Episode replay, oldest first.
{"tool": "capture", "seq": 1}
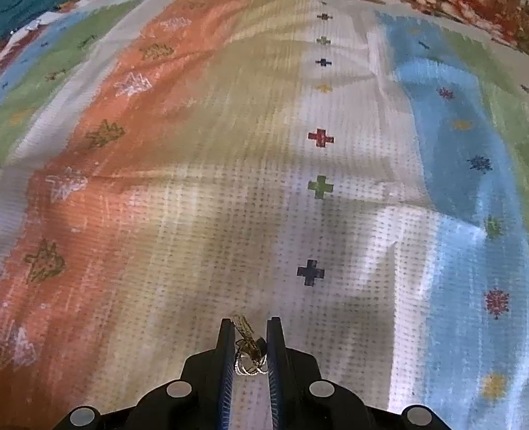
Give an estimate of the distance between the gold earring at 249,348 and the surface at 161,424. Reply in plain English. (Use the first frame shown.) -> The direct distance between the gold earring at 249,348 and the surface at 161,424 works out to 6.2 cm.
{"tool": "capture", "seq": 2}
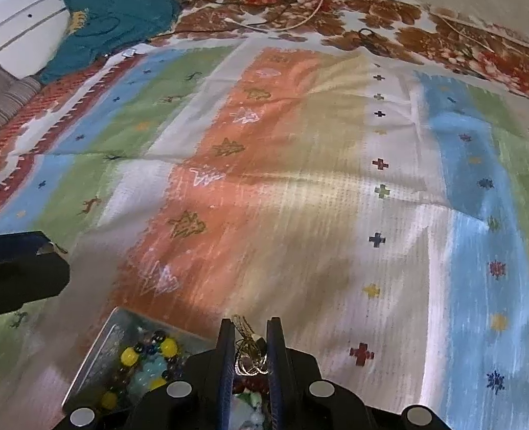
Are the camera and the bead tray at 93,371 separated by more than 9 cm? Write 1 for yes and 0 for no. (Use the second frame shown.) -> 1
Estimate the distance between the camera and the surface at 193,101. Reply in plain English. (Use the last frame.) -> In camera coordinates, the surface at 193,101 has a depth of 47.0 cm.
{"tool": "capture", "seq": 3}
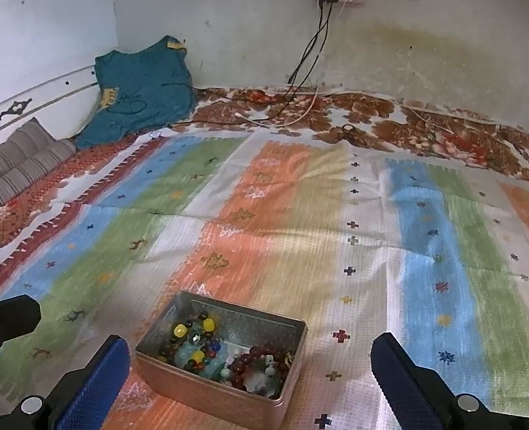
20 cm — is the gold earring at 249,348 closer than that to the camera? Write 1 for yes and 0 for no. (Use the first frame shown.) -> 1
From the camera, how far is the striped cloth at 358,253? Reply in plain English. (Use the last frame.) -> The striped cloth at 358,253 has a depth from the camera of 44.4 cm.
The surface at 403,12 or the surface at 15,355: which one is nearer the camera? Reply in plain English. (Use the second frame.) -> Comparing how far the surface at 403,12 and the surface at 15,355 are from the camera, the nearer is the surface at 15,355.
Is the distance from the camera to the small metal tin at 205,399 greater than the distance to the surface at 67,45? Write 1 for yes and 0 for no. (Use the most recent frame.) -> 0
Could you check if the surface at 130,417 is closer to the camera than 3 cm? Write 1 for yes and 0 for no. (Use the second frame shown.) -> 0
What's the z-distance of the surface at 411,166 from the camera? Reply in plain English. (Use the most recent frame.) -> From the lens, the surface at 411,166 is about 71.8 cm away.
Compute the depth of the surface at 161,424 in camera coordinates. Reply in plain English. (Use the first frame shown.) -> Measured from the camera, the surface at 161,424 is 5.8 cm away.
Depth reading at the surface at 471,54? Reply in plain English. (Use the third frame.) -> Relative to the camera, the surface at 471,54 sits at a depth of 81.0 cm.
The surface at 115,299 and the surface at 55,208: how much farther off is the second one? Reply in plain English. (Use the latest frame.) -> From the viewpoint, the surface at 55,208 is farther than the surface at 115,299 by approximately 21.7 cm.
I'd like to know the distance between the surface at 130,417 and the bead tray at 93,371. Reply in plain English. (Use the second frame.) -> Measured point to point, the surface at 130,417 and the bead tray at 93,371 are 14.6 cm apart.
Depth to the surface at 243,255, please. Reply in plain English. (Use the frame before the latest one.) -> The distance from the camera to the surface at 243,255 is 29.1 cm.
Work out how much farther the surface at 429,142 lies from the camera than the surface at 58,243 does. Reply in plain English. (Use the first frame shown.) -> From the camera, the surface at 429,142 is more distant than the surface at 58,243 by 4.3 cm.
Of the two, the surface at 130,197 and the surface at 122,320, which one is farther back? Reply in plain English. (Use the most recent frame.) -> Between the surface at 130,197 and the surface at 122,320, the more distant from the lens is the surface at 130,197.
